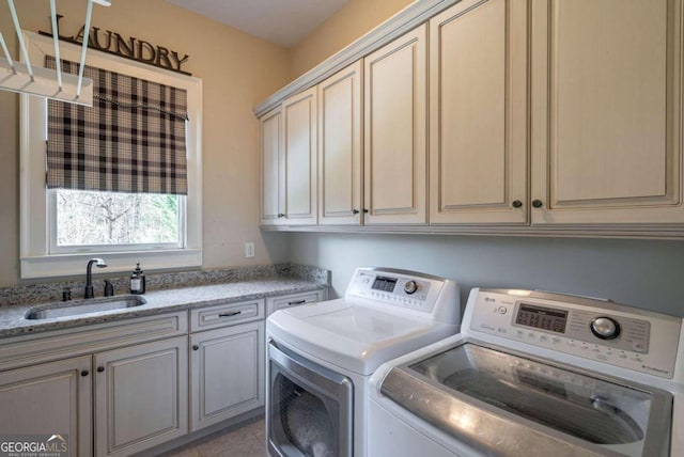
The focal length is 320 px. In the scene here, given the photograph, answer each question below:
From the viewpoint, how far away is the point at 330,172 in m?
2.00

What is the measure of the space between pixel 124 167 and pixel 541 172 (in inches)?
92.6

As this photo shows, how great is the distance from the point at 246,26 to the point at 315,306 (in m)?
2.31

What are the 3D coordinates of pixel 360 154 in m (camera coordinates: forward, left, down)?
(1.78, -0.10, -0.41)

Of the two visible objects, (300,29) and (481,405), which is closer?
(481,405)

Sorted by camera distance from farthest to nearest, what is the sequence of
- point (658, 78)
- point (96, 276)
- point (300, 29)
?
point (300, 29)
point (96, 276)
point (658, 78)

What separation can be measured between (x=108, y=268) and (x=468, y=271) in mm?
2196

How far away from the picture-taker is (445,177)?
1387mm

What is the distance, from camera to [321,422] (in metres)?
1.26

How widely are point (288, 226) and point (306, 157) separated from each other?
54 centimetres

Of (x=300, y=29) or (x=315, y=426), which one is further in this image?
(x=300, y=29)

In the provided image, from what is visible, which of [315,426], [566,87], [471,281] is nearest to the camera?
[566,87]

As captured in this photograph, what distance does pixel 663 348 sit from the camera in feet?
2.87

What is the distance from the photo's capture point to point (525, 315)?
114 cm

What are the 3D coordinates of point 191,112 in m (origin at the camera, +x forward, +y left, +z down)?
(2.39, 1.12, -0.86)

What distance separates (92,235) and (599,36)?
2.70 m

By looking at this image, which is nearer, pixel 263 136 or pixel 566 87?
pixel 566 87

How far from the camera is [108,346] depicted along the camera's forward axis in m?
1.63

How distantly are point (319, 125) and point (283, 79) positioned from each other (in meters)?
1.14

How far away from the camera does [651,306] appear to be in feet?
3.67

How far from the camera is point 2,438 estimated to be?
1.42 metres

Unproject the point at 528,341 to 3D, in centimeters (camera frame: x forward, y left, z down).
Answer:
(109, -63, 38)

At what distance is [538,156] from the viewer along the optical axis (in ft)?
3.62
